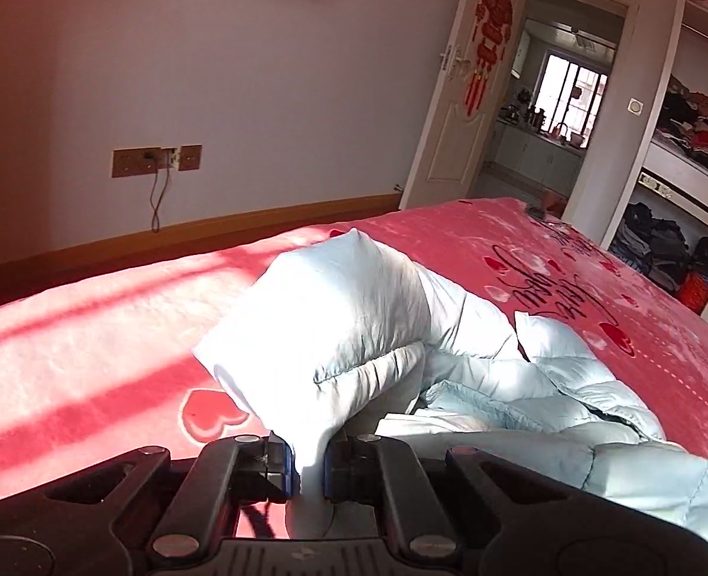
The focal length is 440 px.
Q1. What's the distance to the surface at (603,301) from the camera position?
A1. The surface at (603,301) sits about 87.8cm away.

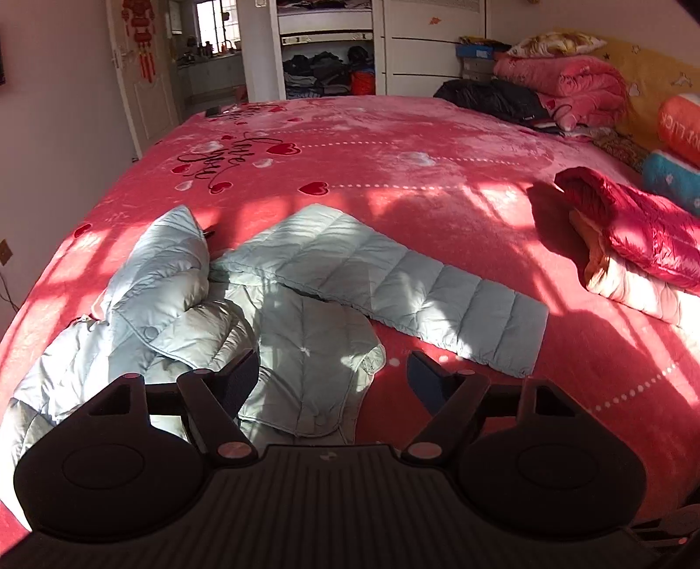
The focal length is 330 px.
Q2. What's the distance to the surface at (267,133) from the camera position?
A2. The surface at (267,133) sits about 103.0cm away.

